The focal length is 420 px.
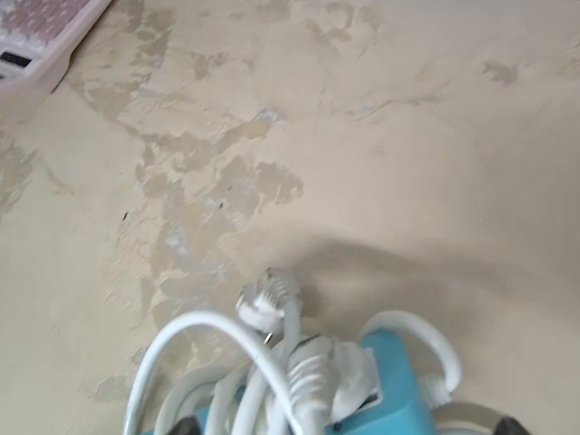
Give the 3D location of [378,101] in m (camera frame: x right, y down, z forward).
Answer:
(0.062, -0.075, 0.287)

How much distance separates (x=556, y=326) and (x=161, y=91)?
12.27 inches

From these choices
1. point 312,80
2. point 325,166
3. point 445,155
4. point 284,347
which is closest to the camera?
point 284,347

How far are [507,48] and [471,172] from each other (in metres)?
0.090

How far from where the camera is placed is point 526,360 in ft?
0.691

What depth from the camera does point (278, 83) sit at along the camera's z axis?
31.7cm

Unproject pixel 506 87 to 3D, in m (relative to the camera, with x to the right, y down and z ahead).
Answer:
(0.143, -0.080, 0.262)

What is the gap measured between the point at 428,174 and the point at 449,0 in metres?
0.131

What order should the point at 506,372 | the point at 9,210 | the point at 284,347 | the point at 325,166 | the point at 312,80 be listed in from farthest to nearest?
the point at 9,210 → the point at 312,80 → the point at 325,166 → the point at 506,372 → the point at 284,347

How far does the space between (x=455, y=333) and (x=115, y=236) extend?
23.2 centimetres

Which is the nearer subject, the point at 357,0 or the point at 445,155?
the point at 445,155

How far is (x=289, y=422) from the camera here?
0.544ft

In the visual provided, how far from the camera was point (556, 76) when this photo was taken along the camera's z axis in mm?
254

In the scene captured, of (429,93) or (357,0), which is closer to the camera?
(429,93)

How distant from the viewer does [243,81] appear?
12.89 inches

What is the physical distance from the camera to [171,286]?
11.33 inches

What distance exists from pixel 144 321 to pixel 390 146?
0.189 m

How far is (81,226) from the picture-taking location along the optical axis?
325 mm

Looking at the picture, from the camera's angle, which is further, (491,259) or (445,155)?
(445,155)

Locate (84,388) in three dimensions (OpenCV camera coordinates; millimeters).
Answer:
(-123, 97, 283)

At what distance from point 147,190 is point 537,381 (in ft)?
0.888

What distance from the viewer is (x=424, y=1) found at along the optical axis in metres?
0.302

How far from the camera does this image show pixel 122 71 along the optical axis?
0.367 metres
